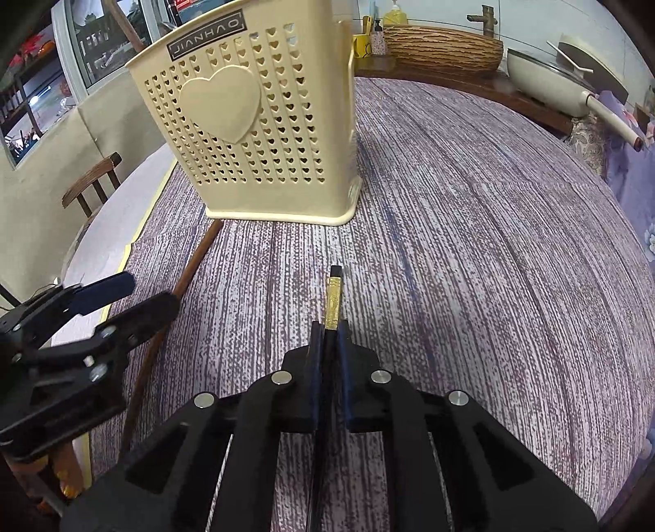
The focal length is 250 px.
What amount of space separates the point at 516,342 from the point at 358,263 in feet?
0.35

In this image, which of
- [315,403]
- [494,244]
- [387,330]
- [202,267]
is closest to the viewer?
[315,403]

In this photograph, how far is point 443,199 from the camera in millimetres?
177

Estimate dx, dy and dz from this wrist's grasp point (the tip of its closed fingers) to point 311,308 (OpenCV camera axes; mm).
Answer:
(-10, -12, 9)

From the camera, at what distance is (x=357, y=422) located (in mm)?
64

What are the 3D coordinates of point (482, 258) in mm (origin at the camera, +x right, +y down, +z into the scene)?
(100, -4, 142)

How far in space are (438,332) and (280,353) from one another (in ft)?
0.27

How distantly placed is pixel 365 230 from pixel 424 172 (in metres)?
0.09

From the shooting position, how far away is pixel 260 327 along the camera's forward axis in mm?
135

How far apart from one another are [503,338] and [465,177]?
0.14 meters

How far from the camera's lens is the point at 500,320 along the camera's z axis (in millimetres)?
116

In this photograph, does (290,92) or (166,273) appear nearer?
(290,92)

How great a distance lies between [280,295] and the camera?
14.6 centimetres

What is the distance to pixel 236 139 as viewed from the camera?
130 millimetres

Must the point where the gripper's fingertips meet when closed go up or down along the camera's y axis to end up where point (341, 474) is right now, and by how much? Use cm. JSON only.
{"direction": "down", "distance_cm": 5.8}

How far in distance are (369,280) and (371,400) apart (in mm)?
82

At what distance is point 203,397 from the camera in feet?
0.21

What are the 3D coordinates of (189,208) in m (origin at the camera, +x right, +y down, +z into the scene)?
(-0.135, -0.054, 0.215)

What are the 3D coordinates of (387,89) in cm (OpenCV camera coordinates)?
(10.9, -32.0, 36.9)

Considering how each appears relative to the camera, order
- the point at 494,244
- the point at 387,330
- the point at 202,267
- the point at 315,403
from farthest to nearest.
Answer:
the point at 202,267 > the point at 494,244 > the point at 387,330 > the point at 315,403

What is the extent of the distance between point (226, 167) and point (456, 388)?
190 millimetres

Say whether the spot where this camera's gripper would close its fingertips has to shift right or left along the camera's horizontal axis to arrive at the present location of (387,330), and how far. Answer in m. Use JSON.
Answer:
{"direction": "right", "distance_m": 0.029}

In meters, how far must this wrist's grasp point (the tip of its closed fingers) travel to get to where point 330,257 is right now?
0.05

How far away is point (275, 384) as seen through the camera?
74 millimetres

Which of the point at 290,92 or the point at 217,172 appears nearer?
the point at 290,92

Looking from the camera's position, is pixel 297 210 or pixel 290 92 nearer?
pixel 290 92

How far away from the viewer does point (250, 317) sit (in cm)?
13.9
